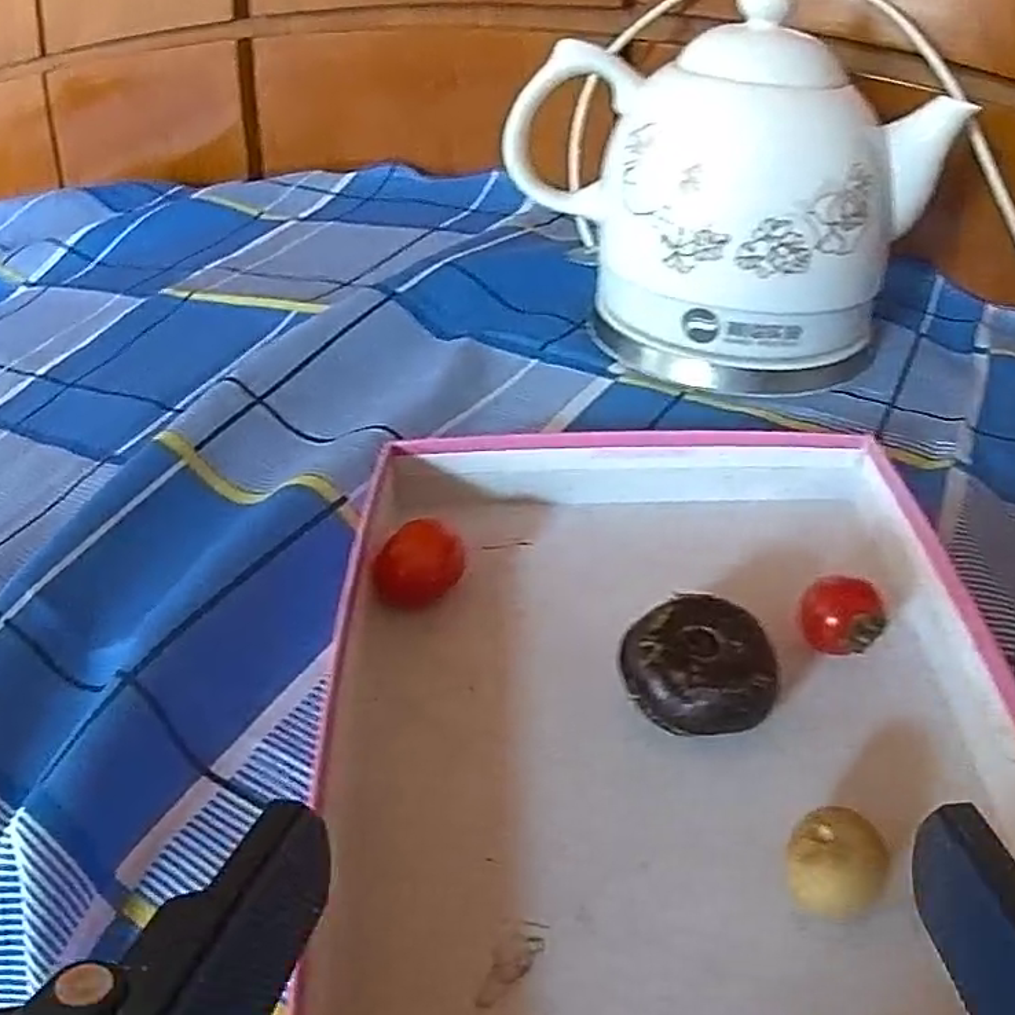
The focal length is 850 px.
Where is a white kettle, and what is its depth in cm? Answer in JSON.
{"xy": [751, 198], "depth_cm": 34.2}
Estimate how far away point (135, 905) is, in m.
0.188
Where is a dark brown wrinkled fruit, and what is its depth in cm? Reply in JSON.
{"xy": [697, 663], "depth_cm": 23.2}
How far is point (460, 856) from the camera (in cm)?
20.8
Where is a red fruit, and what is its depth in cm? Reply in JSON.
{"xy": [843, 614], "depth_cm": 25.5}
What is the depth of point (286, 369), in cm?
37.0
